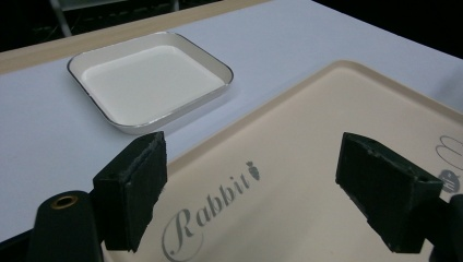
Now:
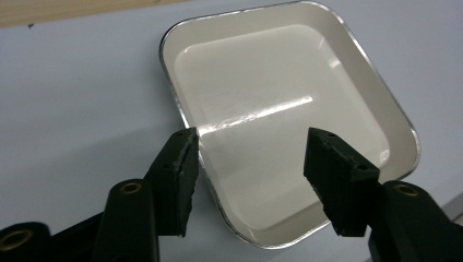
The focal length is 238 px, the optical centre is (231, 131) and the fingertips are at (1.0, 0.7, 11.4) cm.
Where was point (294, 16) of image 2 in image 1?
[154, 42]
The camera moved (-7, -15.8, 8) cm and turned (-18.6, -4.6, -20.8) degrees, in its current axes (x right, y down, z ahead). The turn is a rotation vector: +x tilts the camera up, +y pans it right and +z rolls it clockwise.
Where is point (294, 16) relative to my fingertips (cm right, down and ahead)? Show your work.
In image 1: (154, 42)
Lens distortion: small
Without the rotation = (154, 42) rotated by (18.6, 4.6, 20.8) degrees = (219, -83)
Disparity in y = -83 - 16 = -99 px
Pixels from centre = -83 - 131 = -214 px
Depth = (focal length * move down - pixels from centre * move ahead) / disparity = (238 * (-15.8) - (-214) * 8) / (-99) = (-3760.4 - (-1712)) / (-99) = -2048.4 / (-99) = 20.7 cm
Right of the camera = (x - centre x) * depth / focal length = (294 - 231) * 20.7 / 238 = 5.5 cm
Down from the camera = (y - centre y) * depth / focal length = (16 - 131) * 20.7 / 238 = -10.0 cm
From the fingertips = (right, down, depth) - fingertips = (5.5, -10.0, 20.7) - (1.0, 0.7, 11.4) = (4.5, -10.7, 9.3) cm
Between the fingers? no
